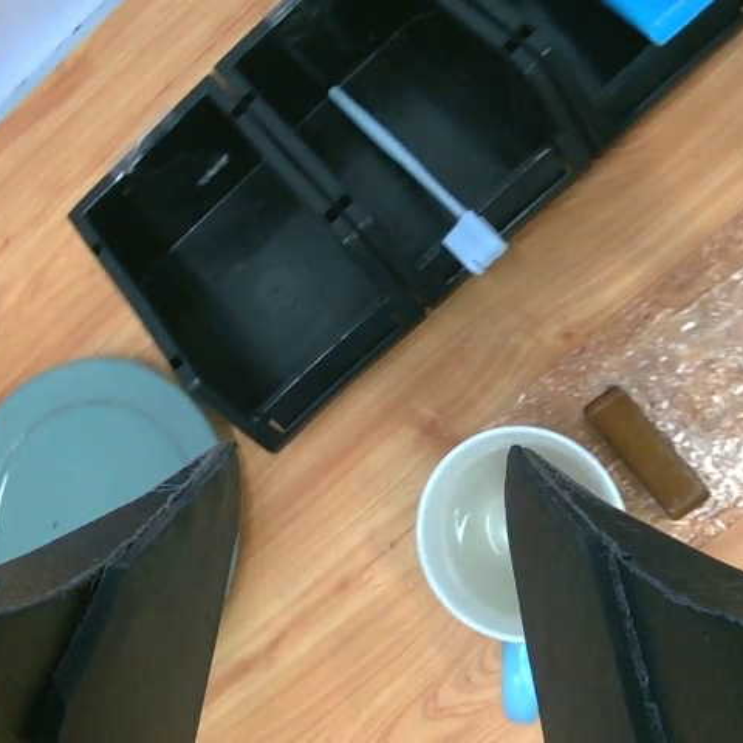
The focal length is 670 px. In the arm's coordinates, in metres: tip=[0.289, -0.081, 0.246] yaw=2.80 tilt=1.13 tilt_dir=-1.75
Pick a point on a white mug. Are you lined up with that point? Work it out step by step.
White mug: pixel (463, 545)
Where the gripper would land if it went straight down: (483, 488)
Offset right in the image ≈ -0.011 m
Offset up in the image ≈ -0.024 m
Image right, in the arm's axes = (cos(yaw), sin(yaw)) = (cos(2.80), sin(2.80)) = (-0.942, 0.335)
Image up, in the arm's axes = (-sin(yaw), cos(yaw)) = (-0.335, -0.942)
Move = offset right × image right + offset up × image up = -0.011 × (-0.942, 0.335) + (-0.024) × (-0.335, -0.942) = (0.018, 0.019) m
Goal = tip + move = (0.289, -0.081) + (0.018, 0.019) = (0.307, -0.062) m
Length of the move = √(0.018² + 0.019²) = 0.026 m
Lined up (within 0.02 m)? 0.026 ≥ 0.02, so no
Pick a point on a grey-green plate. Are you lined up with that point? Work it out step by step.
Grey-green plate: pixel (98, 429)
Where the gripper would land if it went straight down: (483, 488)
Offset right in the image ≈ -0.268 m
Offset up in the image ≈ 0.044 m
Image right, in the arm's axes = (cos(yaw), sin(yaw)) = (cos(2.80), sin(2.80)) = (-0.942, 0.335)
Image up, in the arm's axes = (-sin(yaw), cos(yaw)) = (-0.335, -0.942)
Move = offset right × image right + offset up × image up = -0.268 × (-0.942, 0.335) + 0.044 × (-0.335, -0.942) = (0.238, -0.131) m
Goal = tip + move = (0.289, -0.081) + (0.238, -0.131) = (0.527, -0.212) m
Length of the move = √(0.238² + (-0.131)²) = 0.272 m
Lined up (within 0.02 m)? 0.272 ≥ 0.02, so no
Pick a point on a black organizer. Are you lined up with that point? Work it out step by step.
Black organizer: pixel (262, 231)
Where the gripper would land if it went straight down: (483, 488)
Offset right in the image ≈ -0.155 m
Offset up in the image ≈ 0.172 m
Image right, in the arm's axes = (cos(yaw), sin(yaw)) = (cos(2.80), sin(2.80)) = (-0.942, 0.335)
Image up, in the arm's axes = (-sin(yaw), cos(yaw)) = (-0.335, -0.942)
Move = offset right × image right + offset up × image up = -0.155 × (-0.942, 0.335) + 0.172 × (-0.335, -0.942) = (0.088, -0.214) m
Goal = tip + move = (0.289, -0.081) + (0.088, -0.214) = (0.377, -0.295) m
Length of the move = √(0.088² + (-0.214)²) = 0.231 m
Lined up (within 0.02 m)? 0.231 ≥ 0.02, so no
